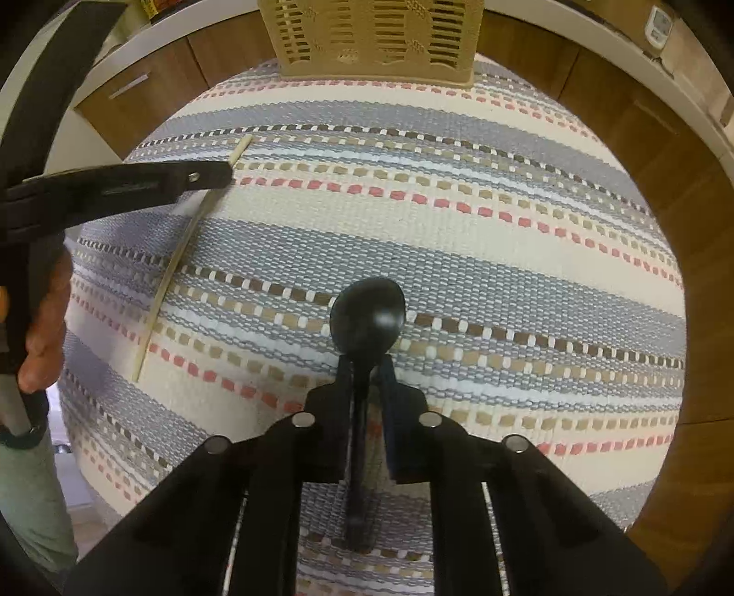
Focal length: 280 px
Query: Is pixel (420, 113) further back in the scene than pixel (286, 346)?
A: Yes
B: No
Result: A: Yes
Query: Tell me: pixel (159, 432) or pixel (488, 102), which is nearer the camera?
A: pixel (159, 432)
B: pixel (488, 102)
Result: A: pixel (159, 432)
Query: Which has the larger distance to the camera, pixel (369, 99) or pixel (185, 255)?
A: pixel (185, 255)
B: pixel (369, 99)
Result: B: pixel (369, 99)
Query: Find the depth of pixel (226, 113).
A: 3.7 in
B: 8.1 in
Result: B: 8.1 in
